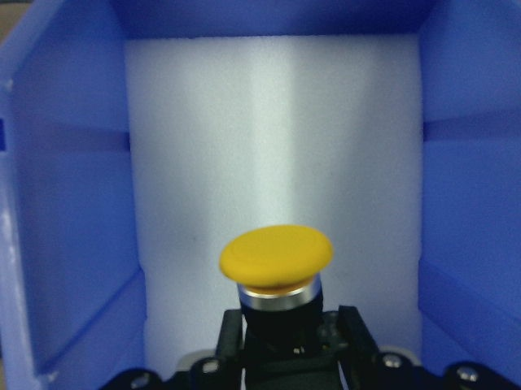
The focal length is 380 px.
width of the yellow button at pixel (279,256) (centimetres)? Somewhere near 4.1cm.
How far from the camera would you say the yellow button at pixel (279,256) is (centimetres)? Estimated at 13.0cm.
